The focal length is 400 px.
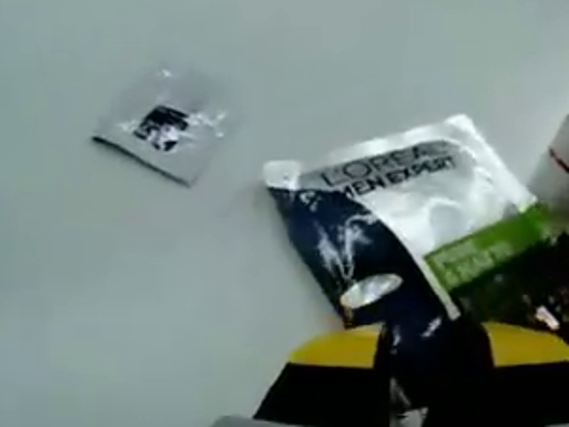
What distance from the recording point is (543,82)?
23.5 centimetres

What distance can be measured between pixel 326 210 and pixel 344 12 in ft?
0.592

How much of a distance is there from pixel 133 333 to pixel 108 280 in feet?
0.073

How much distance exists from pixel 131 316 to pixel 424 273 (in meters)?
0.109

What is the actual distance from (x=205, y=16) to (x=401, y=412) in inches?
9.87

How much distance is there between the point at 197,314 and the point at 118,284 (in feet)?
0.108

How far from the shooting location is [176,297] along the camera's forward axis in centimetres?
13.8

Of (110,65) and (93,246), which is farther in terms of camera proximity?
(110,65)

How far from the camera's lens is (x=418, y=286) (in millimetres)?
138

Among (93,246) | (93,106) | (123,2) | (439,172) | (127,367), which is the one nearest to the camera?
(127,367)

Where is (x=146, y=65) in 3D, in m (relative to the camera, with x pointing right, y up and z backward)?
(-0.084, 0.078, -0.210)

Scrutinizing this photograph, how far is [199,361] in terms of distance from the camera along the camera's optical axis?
0.413 feet

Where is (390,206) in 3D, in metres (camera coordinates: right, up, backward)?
(0.043, 0.003, -0.158)

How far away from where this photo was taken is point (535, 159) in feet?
0.612

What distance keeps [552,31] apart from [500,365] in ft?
1.230

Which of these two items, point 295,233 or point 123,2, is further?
point 123,2

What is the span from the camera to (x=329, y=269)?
143 mm

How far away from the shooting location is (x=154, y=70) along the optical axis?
8.16 inches

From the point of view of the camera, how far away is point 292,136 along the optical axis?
0.185 meters

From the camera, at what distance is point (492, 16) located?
0.295 metres

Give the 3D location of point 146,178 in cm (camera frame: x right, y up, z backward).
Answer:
(-6.1, 1.3, -16.7)

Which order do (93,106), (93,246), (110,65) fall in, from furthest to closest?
(110,65)
(93,106)
(93,246)

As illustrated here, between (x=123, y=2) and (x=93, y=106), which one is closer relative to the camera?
(x=93, y=106)
